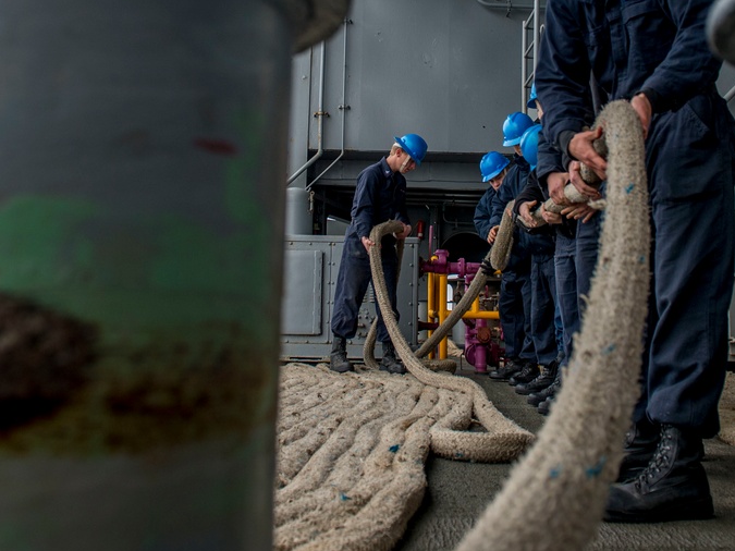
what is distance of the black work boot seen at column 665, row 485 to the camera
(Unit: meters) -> 2.657
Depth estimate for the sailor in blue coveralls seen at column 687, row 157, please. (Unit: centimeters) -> 291.3
